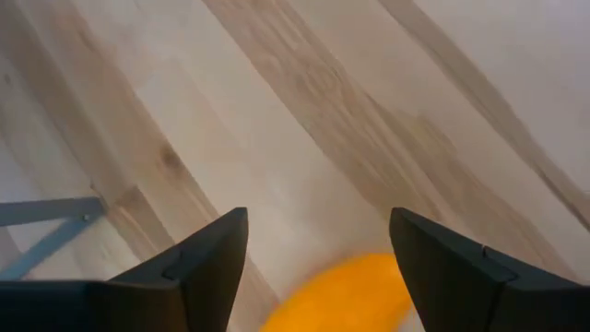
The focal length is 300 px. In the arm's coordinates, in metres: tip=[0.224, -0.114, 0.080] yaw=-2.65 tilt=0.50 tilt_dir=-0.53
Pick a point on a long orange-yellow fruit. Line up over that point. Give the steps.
Long orange-yellow fruit: pixel (355, 294)
Going straight down, the gripper lands at: (350, 207)
Offset right in the picture ≈ 0.006 m
Offset up in the picture ≈ -0.043 m
Picture right, in the arm's axes = (cos(yaw), sin(yaw)) = (cos(-2.65), sin(-2.65)) = (-0.882, -0.472)
Picture up, in the arm's axes = (-sin(yaw), cos(yaw)) = (0.472, -0.882)
Move = offset right × picture right + offset up × picture up = 0.006 × (-0.882, -0.472) + (-0.043) × (0.472, -0.882) = (-0.026, 0.035) m
New position = tip + move = (0.224, -0.114) + (-0.026, 0.035) = (0.198, -0.079) m
Distance to move = √((-0.026)² + 0.035²) = 0.044 m
Already lined up (within 0.02 m)? 0.044 ≥ 0.02, so no
